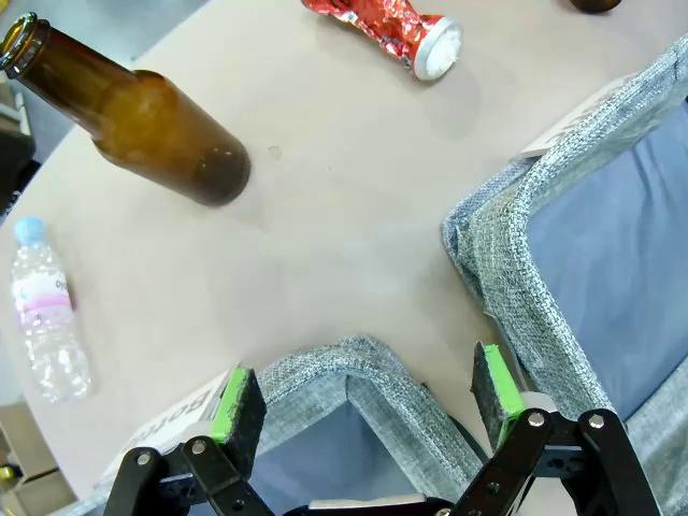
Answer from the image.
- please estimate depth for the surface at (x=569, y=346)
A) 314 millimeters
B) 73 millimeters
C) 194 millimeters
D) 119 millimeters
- D
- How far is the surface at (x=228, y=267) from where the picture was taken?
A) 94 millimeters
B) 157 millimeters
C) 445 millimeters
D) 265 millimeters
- D
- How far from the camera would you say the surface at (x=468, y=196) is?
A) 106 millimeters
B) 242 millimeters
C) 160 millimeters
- B
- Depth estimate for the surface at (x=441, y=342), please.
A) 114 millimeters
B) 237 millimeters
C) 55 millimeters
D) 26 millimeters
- B
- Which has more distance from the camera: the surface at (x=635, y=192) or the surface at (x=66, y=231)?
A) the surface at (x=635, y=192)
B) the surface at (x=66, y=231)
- B
